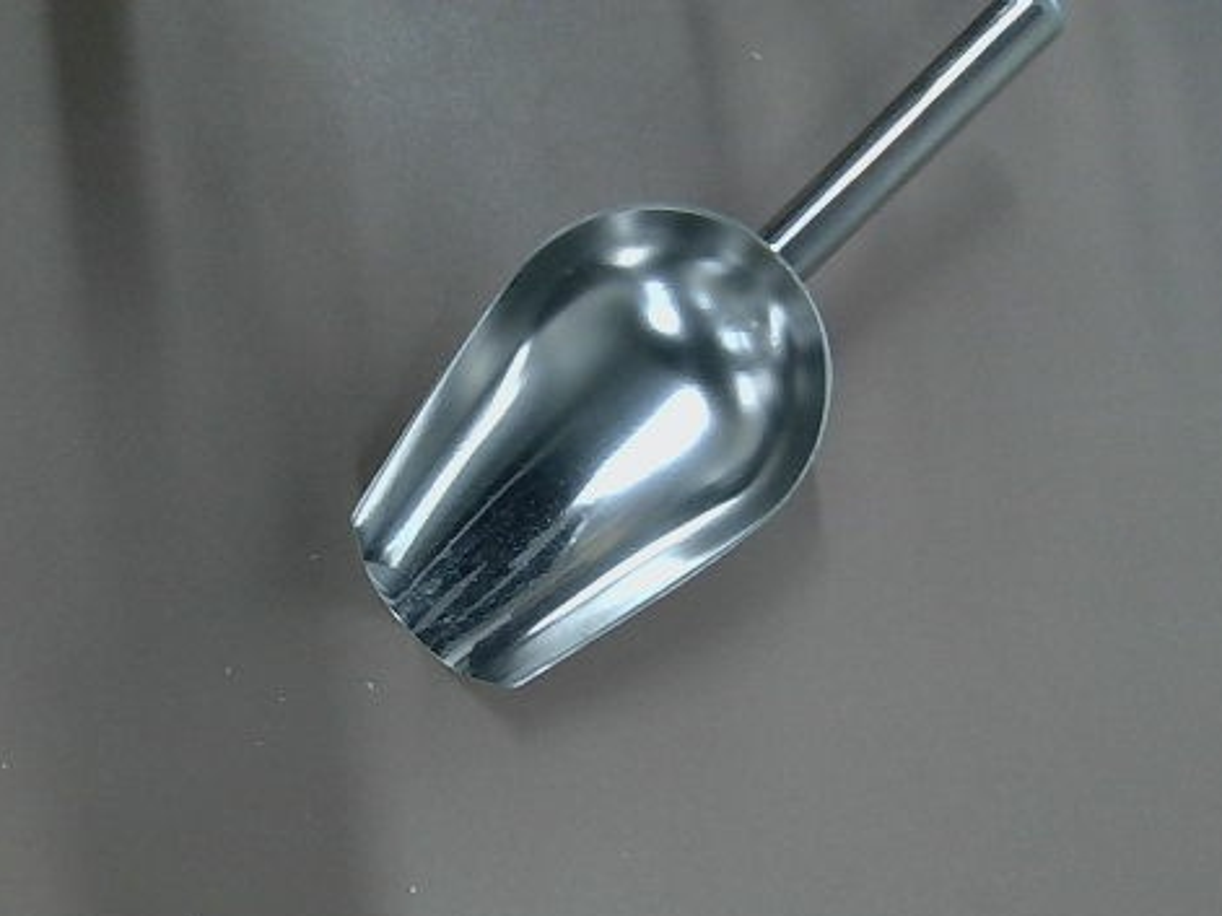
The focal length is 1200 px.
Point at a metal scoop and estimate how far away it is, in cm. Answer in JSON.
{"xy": [626, 416], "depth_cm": 33.7}
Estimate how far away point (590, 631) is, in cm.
34.3
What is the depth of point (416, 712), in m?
0.36
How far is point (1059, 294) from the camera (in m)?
0.36
